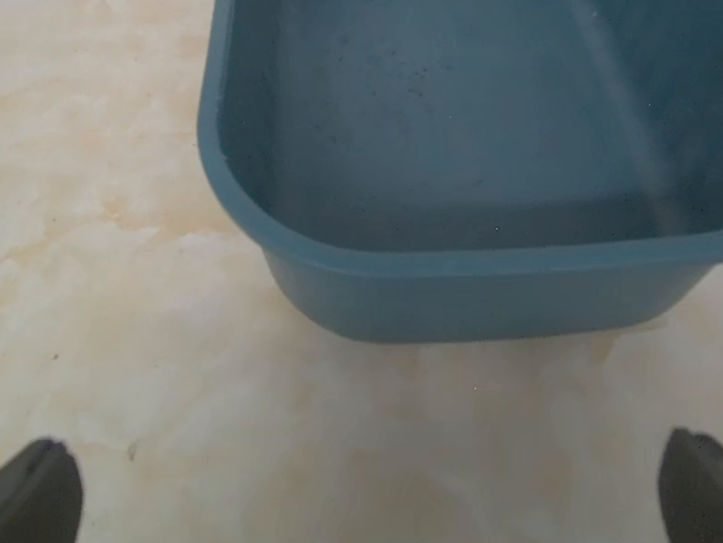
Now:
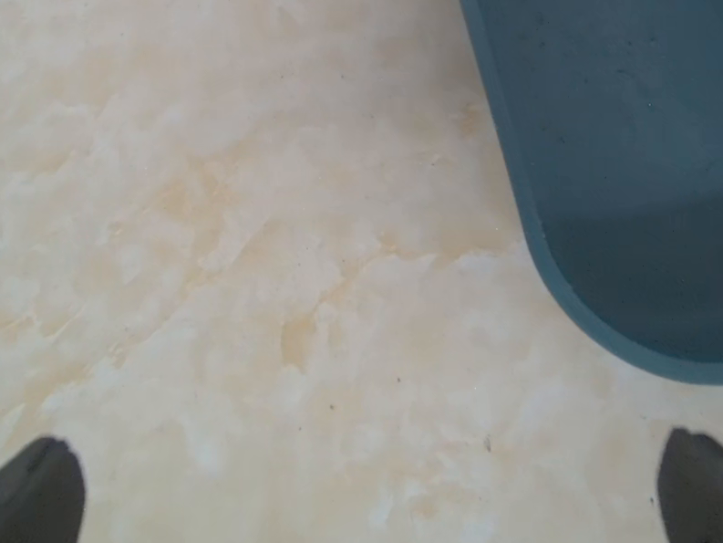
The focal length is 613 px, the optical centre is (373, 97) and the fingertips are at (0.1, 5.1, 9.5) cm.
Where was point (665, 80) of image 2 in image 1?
[452, 104]
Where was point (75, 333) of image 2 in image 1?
out of view
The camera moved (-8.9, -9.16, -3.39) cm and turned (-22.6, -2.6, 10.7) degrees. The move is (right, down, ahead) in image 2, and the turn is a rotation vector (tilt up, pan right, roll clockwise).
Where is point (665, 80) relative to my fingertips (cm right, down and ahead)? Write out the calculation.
Same point in image 1: (452, 104)
Lens distortion: small
Corrected for the turn = (452, 104) rotated by (22.6, 2.6, -10.7) degrees = (464, -169)
Parallax in y = -169 - 80 = -249 px
Pixels from centre = -169 - 97 = -266 px
Depth = (focal length × move down - pixels from centre × move ahead) / parallax = (613 × (-9.16) - (-266) × (-3.39)) / (-249) = (-5615.08 - 901.74) / (-249) = -6516.82 / (-249) = 26.2 cm
Right of the camera = (x - centre x) × depth / focal length = (665 - 373) × 26.2 / 613 = 12.5 cm
Down from the camera = (y - centre y) × depth / focal length = (80 - 97) × 26.2 / 613 = -0.7 cm
From the fingertips = (right, down, depth) - fingertips = (12.5, -0.7, 26.2) - (0.1, 5.1, 9.5) = (12.4, -5.8, 16.7) cm
Is that point where the fingertips would close? no
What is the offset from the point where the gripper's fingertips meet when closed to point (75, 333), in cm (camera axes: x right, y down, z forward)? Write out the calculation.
Same point in image 1: out of view, so can't triangulate
Depth ≈ 26.4 cm
Right of the camera ≈ -12.9 cm
Down from the camera ≈ 9.4 cm
From the fingertips = (right, down, depth) - fingertips = (-12.9, 9.4, 26.4) - (0.1, 5.1, 9.5) = (-13.0, 4.3, 16.9) cm
Is that point where the fingertips would close? no
